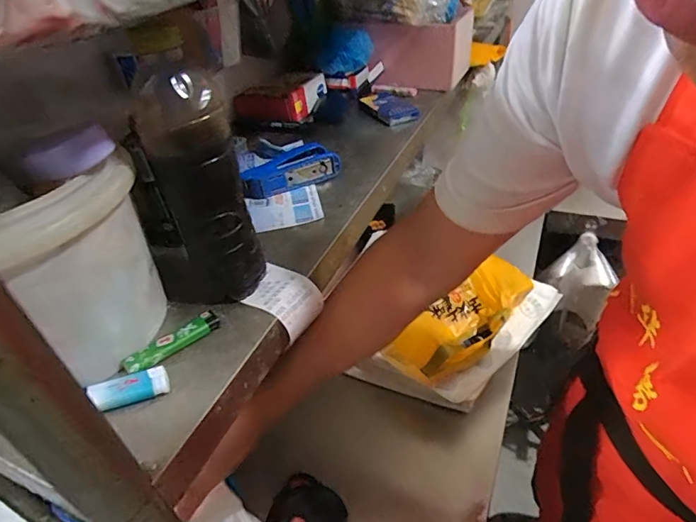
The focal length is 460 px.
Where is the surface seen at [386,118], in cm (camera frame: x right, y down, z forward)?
(5.9, -22.2, 71.1)

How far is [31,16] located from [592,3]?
0.257 metres

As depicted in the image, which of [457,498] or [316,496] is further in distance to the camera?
[457,498]

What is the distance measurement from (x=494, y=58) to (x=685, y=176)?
2.535 feet

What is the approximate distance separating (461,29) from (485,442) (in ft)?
2.171

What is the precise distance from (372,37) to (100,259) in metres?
0.622

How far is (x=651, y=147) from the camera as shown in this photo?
24.9 cm

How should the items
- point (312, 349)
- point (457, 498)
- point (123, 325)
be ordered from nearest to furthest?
point (123, 325), point (312, 349), point (457, 498)

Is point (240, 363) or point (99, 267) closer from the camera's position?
point (99, 267)

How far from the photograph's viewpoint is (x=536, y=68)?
0.276 m

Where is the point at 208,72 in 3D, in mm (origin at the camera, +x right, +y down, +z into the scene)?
(-172, -232, 562)

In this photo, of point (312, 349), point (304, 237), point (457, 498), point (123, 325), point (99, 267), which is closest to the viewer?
point (99, 267)

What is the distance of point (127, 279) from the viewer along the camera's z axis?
0.349 metres

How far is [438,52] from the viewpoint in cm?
78.4

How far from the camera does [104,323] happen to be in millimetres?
342

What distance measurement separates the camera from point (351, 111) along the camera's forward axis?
740 mm

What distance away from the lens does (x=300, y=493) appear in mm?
526

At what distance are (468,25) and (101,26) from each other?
2.454 ft

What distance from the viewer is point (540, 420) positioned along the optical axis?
1311 mm

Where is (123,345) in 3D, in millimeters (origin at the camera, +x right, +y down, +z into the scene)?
(-179, 67, 365)

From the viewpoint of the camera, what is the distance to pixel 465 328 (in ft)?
2.226

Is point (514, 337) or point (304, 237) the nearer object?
point (304, 237)

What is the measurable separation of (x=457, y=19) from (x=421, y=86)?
11.8 centimetres
